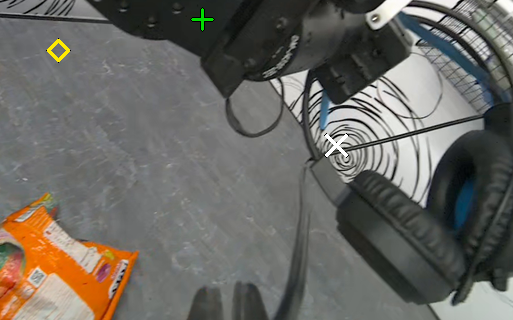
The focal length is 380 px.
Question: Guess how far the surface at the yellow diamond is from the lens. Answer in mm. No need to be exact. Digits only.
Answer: 560

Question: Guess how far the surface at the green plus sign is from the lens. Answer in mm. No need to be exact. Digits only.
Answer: 166

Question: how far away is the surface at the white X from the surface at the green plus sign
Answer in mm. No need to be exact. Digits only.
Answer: 717

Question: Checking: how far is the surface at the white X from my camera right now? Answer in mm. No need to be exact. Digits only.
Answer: 855

